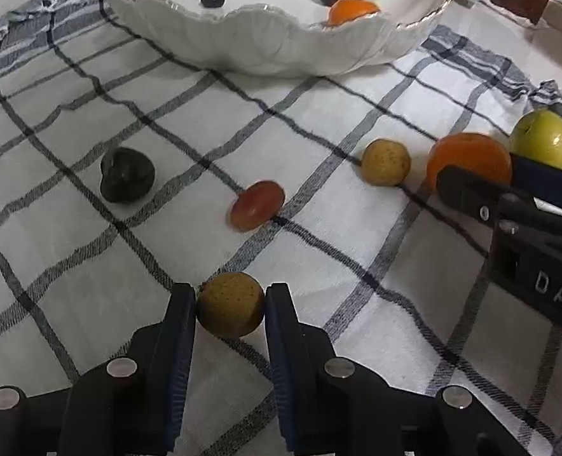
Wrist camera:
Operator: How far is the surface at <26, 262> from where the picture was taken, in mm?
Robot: 153mm
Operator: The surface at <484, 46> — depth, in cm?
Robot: 36.0cm
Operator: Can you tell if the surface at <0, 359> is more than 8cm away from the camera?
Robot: yep
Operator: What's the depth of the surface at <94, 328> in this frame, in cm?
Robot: 14.1cm
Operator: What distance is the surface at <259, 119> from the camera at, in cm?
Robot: 22.8cm
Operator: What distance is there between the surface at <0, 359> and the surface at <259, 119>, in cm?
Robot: 19.0cm
